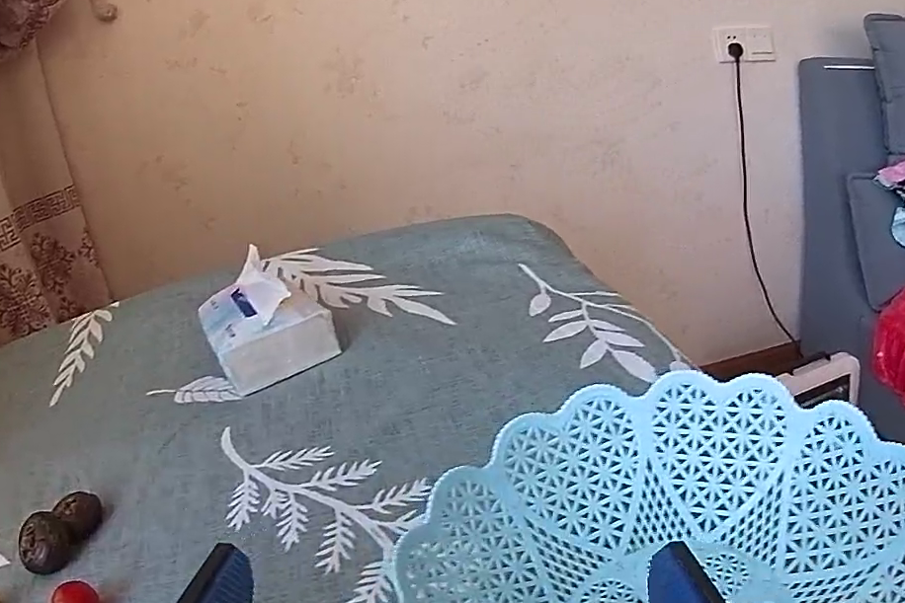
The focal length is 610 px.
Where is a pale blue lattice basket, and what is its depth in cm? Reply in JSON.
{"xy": [805, 514], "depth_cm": 22.9}
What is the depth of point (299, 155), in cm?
116.2
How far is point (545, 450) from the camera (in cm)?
27.9
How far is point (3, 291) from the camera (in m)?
0.804
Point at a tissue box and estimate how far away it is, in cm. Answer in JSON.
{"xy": [256, 349], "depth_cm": 45.1}
